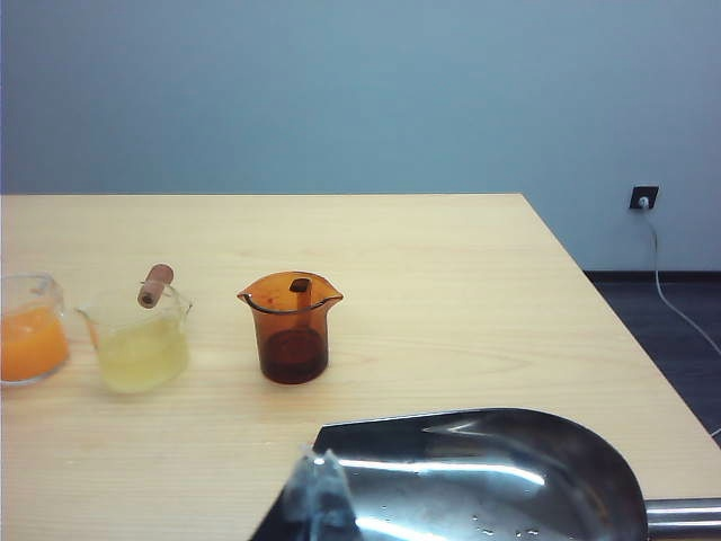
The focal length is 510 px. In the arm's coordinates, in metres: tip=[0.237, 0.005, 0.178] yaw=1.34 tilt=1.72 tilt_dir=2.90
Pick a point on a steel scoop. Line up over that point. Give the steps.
Steel scoop: at (483, 475)
Going straight down, the gripper lands: below the image
Error right in the image ≈ 0.063 m
Error up in the image ≈ 0.118 m
Image right, in the arm's axes = (cos(yaw), sin(yaw)) = (cos(1.34), sin(1.34)) = (0.229, 0.973)
Image up, in the arm's axes = (-sin(yaw), cos(yaw)) = (-0.973, 0.229)
Move = error right * image right + error up * image up = 0.063 * (0.229, 0.973) + 0.118 * (-0.973, 0.229) = (-0.100, 0.088) m
New position = tip + move = (0.237, 0.005) + (-0.100, 0.088) = (0.137, 0.093) m
Length of the move = sqrt((-0.100)^2 + 0.088^2) = 0.133 m
Lined up already (within 0.02 m)? 0.133 >= 0.02, so no
